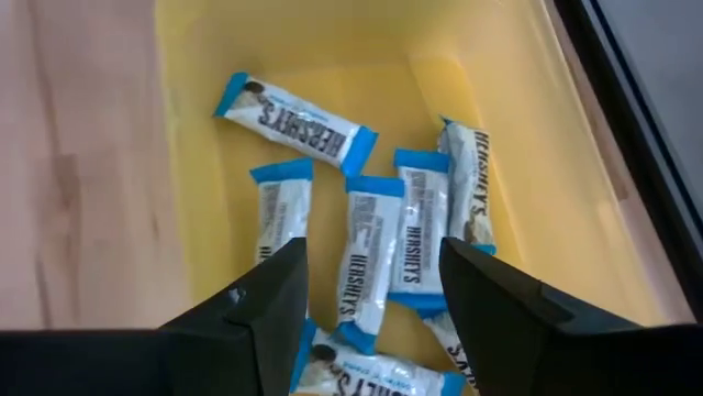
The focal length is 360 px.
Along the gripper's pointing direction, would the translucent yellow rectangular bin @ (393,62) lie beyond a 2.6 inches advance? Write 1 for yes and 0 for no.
1

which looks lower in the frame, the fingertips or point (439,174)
the fingertips

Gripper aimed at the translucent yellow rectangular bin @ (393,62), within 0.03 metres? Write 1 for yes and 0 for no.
0

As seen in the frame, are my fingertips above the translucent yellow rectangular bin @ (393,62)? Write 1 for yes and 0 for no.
0

